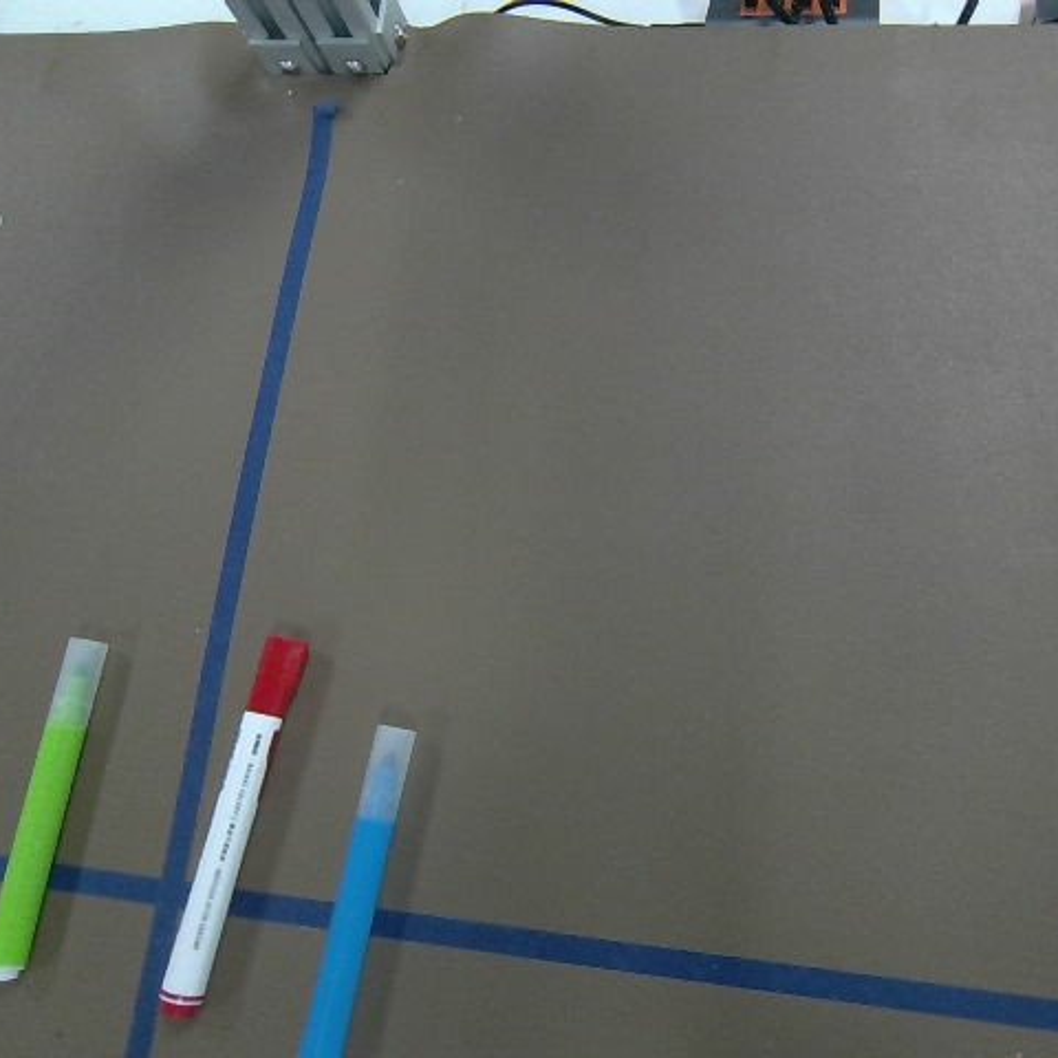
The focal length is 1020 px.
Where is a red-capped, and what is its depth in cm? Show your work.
Location: (285, 655)
Edges: (268, 713), (289, 639)
Apparent size = sqrt((289 - 268)**2 + (713 - 639)**2) = 77 px
Physical size ~ 3.0 cm
Distance = focal length * physical size / apparent size = 1020 * 3.0 / 77 = 39.7 cm
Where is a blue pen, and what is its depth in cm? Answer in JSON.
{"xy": [342, 959], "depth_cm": 37.3}
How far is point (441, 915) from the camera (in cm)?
38.3
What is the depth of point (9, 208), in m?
0.50
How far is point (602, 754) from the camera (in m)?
0.39
